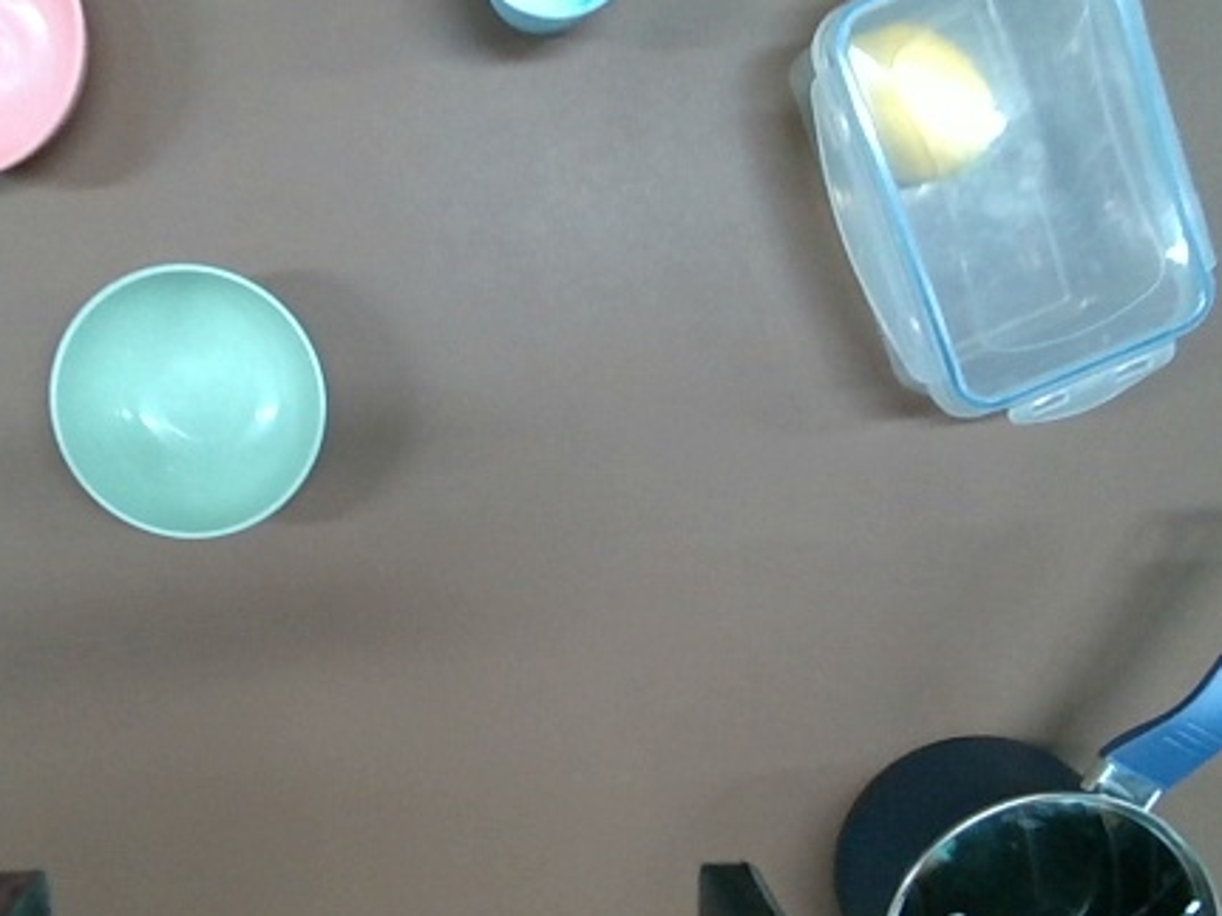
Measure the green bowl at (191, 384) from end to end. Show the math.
Actual size ≈ 13.9 cm
Edges: (188, 265), (188, 537)
Size in the image = 537 - 265 = 272 px
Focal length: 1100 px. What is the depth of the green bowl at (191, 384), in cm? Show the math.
Distance = focal length × actual size / size in the image = 1100 × 13.9 / 272 = 56.2 cm
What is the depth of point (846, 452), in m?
0.596
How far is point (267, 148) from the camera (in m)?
0.568
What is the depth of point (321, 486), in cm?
60.1
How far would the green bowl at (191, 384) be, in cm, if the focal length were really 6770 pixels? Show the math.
Distance = focal length × actual size / size in the image = 6770 × 13.9 / 272 = 346.0 cm
